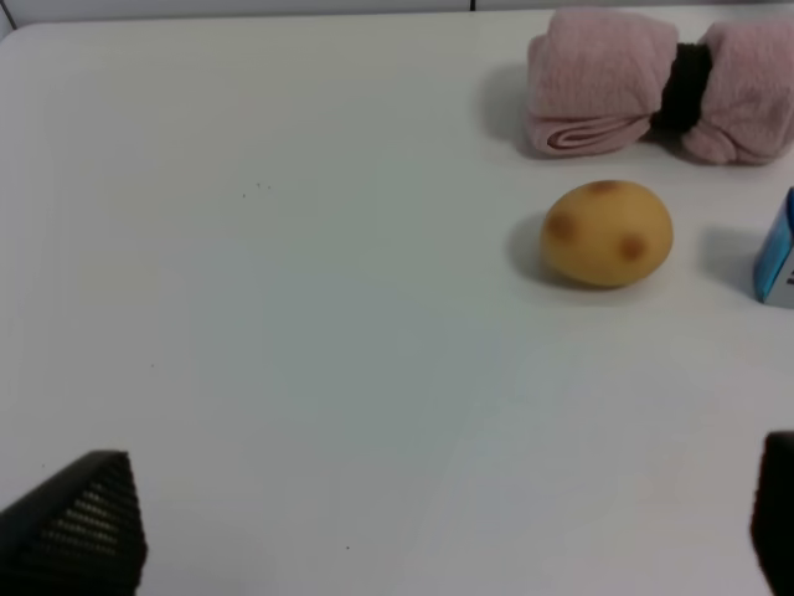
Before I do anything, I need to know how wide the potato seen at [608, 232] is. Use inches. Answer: 2.9 in.
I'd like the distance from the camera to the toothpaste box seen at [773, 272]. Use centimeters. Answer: 43.4 cm.
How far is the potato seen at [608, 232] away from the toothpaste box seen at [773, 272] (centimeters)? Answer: 9.7 cm.
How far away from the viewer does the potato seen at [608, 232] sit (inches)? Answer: 17.0 in.
